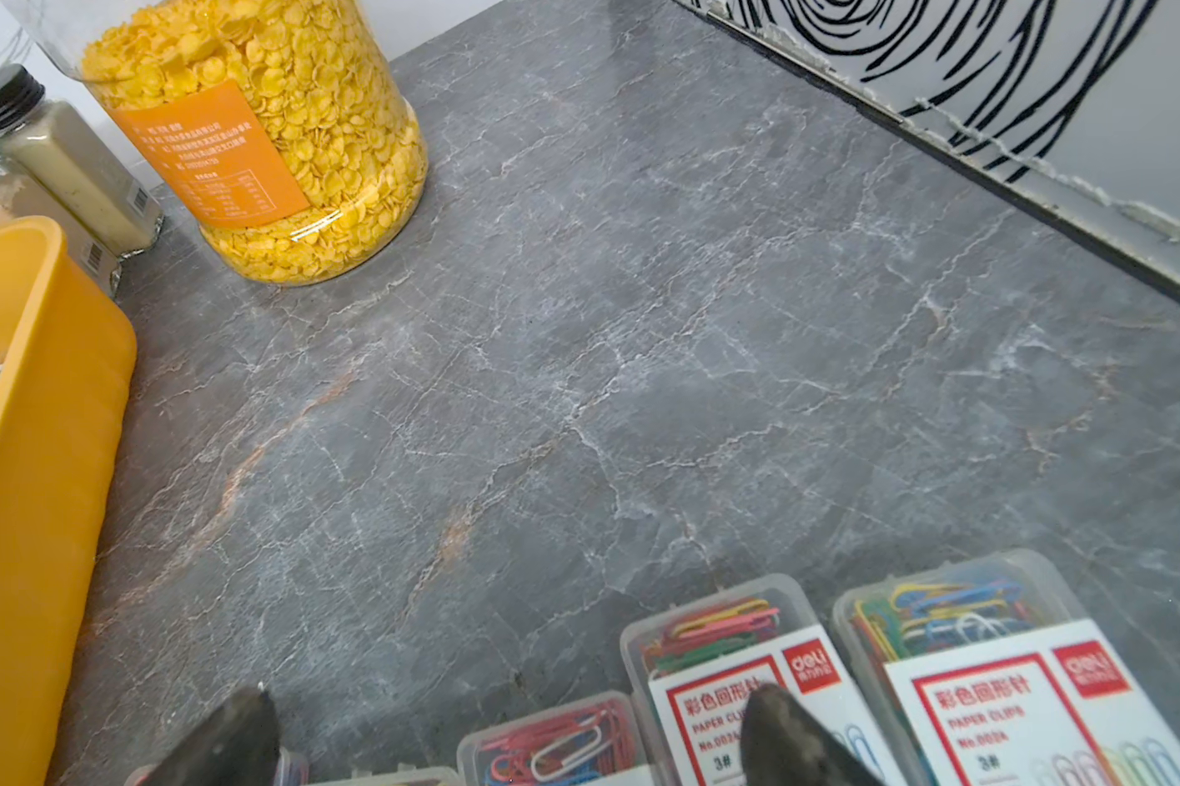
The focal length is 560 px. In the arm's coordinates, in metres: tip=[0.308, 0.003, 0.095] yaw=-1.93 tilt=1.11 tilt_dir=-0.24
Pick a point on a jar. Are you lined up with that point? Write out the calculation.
Jar: at (263, 129)
Going straight down, the gripper lands at: (572, 759)
Gap right in the picture ≈ -0.111 m
Gap up in the picture ≈ 0.214 m
Picture right, in the arm's axes = (cos(yaw), sin(yaw)) = (cos(-1.93), sin(-1.93)) = (-0.352, -0.936)
Picture up, in the arm's axes = (-sin(yaw), cos(yaw)) = (0.936, -0.352)
Move = gap right × picture right + gap up × picture up = -0.111 × (-0.352, -0.936) + 0.214 × (0.936, -0.352) = (0.239, 0.029) m
Goal = tip + move = (0.308, 0.003) + (0.239, 0.029) = (0.547, 0.032) m
Distance to move = √(0.239² + 0.029²) = 0.241 m
Lined up (within 0.02 m)? 0.241 ≥ 0.02, so no
